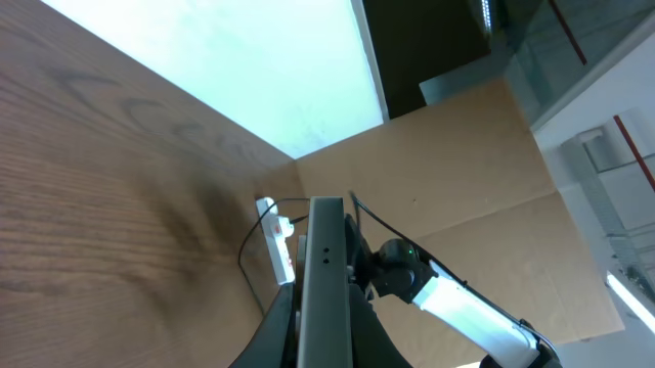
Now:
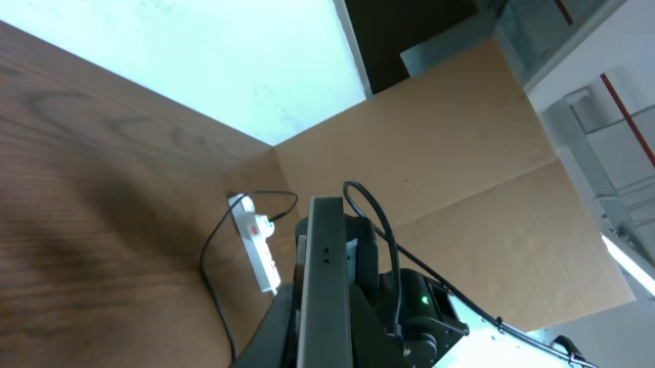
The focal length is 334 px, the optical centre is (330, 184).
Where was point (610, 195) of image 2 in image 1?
[620, 235]
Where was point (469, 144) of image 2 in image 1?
[475, 171]
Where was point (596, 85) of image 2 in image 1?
[609, 126]
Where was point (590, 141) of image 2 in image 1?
[601, 180]
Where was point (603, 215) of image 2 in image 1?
[613, 255]
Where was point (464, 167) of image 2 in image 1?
[469, 192]
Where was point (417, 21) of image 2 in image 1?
[434, 58]
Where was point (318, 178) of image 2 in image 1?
[334, 191]
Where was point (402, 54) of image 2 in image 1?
[421, 84]
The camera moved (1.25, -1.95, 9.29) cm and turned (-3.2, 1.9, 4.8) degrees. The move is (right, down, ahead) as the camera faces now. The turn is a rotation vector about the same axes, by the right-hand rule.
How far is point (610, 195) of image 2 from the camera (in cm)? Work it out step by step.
In image 1: (620, 235)
Lens distortion: small
Corrected for the turn = (620, 235) rotated by (3.2, -1.9, -4.8) degrees = (602, 192)
Parallax in x = 602 - 610 = -8 px, too small to triangulate
Depth by eye ≈ 272.2 cm
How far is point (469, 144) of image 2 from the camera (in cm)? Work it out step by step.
In image 1: (475, 171)
Lens distortion: small
Corrected for the turn = (475, 171) rotated by (3.2, -1.9, -4.8) degrees = (460, 141)
Parallax in x = 460 - 469 = -9 px, too small to triangulate
Depth by eye ≈ 95.4 cm
